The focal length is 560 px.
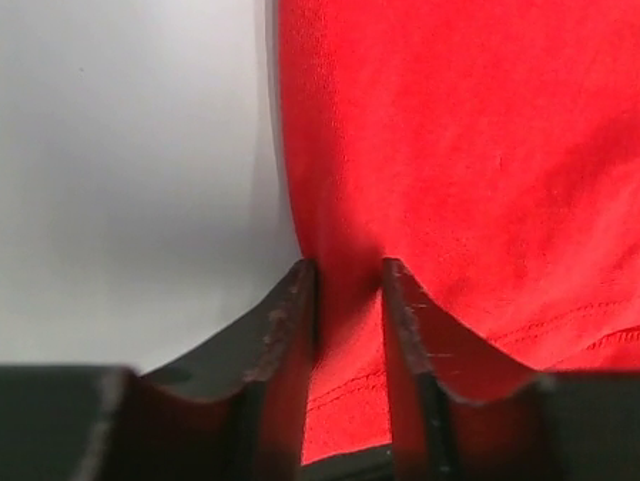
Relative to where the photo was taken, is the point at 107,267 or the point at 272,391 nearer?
the point at 272,391

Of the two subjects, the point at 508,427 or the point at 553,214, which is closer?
the point at 508,427

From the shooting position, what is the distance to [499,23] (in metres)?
0.15

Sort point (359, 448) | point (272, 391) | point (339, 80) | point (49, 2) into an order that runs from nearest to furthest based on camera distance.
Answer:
1. point (272, 391)
2. point (49, 2)
3. point (339, 80)
4. point (359, 448)

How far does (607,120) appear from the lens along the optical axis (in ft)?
0.58

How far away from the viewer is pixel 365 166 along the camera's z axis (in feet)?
0.46

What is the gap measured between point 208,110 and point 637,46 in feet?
0.46

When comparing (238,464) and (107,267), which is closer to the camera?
(238,464)

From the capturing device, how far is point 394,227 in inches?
5.95

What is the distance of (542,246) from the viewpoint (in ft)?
0.58

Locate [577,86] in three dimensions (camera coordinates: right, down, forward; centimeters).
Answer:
(8.1, -4.8, 16.6)

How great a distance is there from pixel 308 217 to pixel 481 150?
0.185 ft

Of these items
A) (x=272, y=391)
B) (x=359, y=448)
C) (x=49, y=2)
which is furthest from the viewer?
(x=359, y=448)

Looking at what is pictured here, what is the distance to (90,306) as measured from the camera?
0.13 m

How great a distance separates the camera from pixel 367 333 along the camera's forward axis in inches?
6.04

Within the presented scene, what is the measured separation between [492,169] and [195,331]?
96mm

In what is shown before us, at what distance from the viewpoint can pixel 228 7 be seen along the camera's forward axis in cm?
12.1

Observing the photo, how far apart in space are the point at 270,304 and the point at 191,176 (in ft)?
0.13

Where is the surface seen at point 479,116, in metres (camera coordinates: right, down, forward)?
(0.046, -0.036, 0.155)

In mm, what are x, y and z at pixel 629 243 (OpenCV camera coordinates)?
(113, 1, 196)

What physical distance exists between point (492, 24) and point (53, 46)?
4.29 inches

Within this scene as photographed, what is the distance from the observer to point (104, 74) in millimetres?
117

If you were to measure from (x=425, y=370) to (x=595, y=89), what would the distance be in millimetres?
136
